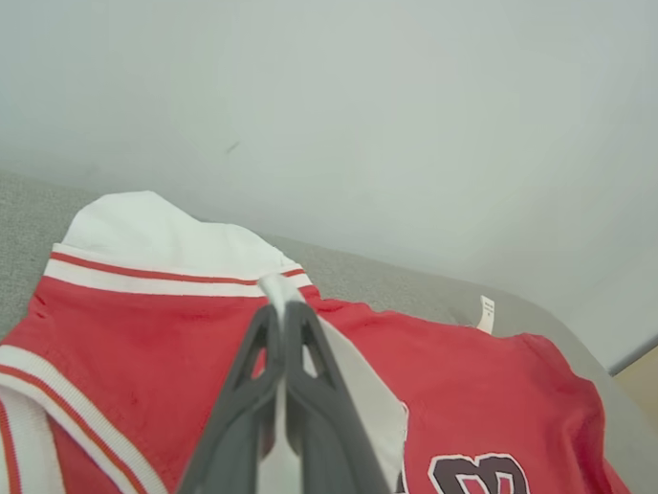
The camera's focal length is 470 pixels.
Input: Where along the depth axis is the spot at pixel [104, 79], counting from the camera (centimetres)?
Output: about 40.7 cm
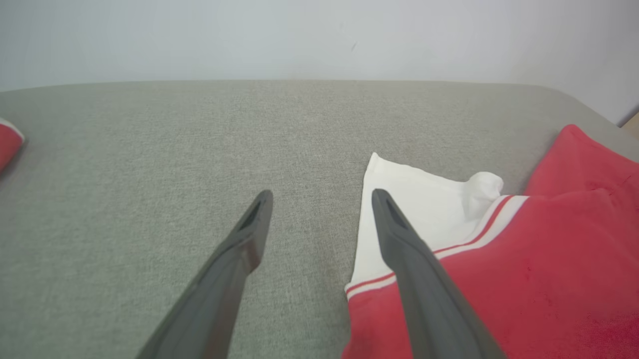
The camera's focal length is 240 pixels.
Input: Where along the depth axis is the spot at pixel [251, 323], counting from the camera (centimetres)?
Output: about 14.1 cm
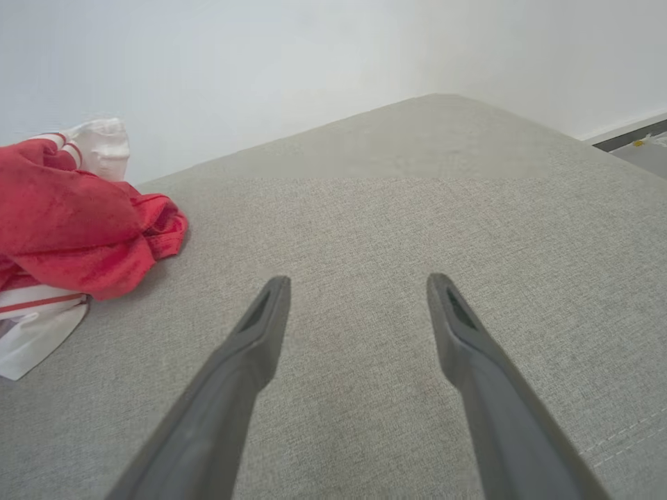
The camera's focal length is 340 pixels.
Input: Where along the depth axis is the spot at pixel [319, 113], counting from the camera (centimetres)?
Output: about 65.8 cm
